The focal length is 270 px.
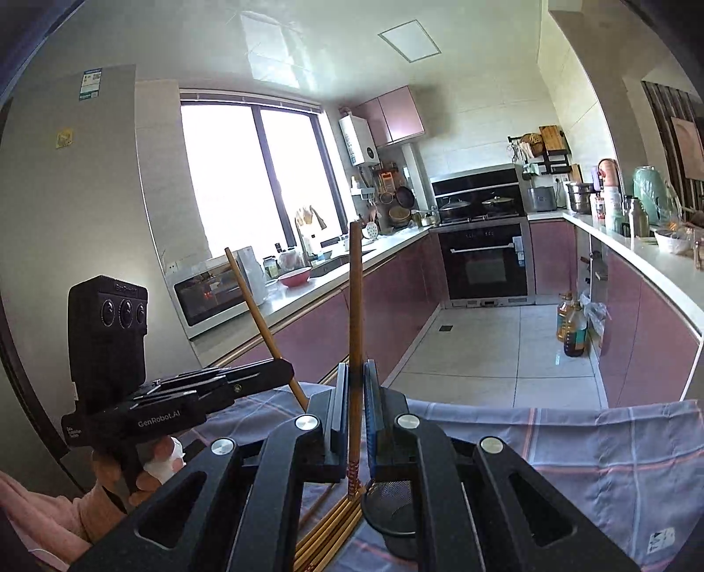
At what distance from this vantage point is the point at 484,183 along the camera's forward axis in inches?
87.16

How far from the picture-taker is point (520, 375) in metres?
1.355

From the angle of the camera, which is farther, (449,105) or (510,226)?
(449,105)

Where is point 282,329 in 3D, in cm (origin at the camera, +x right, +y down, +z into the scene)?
(-26.3, 9.2, 97.4)

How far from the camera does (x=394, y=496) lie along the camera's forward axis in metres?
0.269

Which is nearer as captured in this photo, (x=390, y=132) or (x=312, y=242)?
(x=312, y=242)

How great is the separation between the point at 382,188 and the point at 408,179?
33.4cm

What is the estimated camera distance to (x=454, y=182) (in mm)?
2397

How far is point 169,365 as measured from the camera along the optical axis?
548 mm

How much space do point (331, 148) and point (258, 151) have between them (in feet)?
2.733

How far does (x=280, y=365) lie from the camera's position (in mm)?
163

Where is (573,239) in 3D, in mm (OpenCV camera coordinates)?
(1703, -505, 1527)

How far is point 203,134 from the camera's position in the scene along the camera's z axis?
1282 millimetres

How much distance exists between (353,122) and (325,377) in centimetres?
235.3

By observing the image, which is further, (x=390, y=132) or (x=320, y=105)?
(x=390, y=132)

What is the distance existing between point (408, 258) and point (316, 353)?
1182 mm

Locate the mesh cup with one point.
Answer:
[392,510]

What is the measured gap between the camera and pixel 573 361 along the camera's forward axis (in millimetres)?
1243
